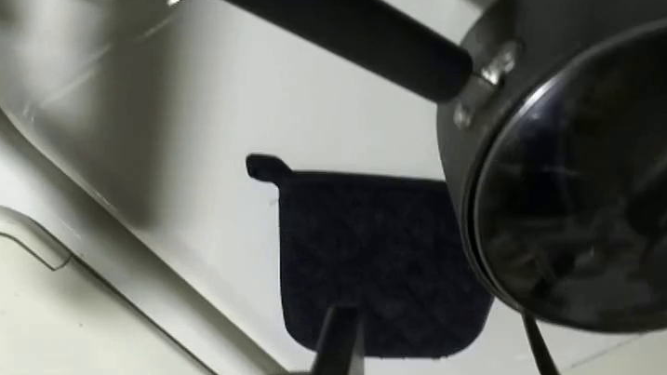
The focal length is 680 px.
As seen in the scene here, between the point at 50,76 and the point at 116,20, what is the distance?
53 millimetres

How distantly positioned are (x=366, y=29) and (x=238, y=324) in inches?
12.22

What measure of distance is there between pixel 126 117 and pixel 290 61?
0.343ft

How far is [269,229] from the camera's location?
470 mm

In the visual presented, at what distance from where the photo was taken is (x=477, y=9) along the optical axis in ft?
1.293

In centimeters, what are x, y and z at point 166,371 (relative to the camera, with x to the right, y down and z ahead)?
(-12.6, 14.2, 53.3)

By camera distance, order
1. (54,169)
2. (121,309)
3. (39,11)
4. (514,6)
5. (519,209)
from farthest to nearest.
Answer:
(121,309)
(54,169)
(39,11)
(514,6)
(519,209)

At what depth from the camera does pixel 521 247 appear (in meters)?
0.346

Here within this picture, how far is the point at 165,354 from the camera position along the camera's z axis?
1.716ft

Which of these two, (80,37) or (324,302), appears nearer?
(80,37)

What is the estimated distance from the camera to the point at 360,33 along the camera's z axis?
0.274 meters

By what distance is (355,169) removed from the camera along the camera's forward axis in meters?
0.444

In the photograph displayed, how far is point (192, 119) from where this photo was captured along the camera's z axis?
426mm

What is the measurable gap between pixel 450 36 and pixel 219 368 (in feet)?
1.026

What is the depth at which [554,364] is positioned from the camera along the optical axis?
1.682 feet

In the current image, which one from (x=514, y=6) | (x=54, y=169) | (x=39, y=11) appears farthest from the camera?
(x=54, y=169)

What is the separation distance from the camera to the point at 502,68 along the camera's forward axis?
1.043 ft

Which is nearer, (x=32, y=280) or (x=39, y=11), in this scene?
(x=39, y=11)

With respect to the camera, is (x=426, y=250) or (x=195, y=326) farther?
(x=195, y=326)

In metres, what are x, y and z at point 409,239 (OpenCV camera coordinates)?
(0.053, 0.036, 0.467)

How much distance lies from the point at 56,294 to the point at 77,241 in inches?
1.78

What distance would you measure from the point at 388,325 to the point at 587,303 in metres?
0.181

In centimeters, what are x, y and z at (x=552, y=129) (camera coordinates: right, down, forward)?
(10.2, -2.7, 31.3)
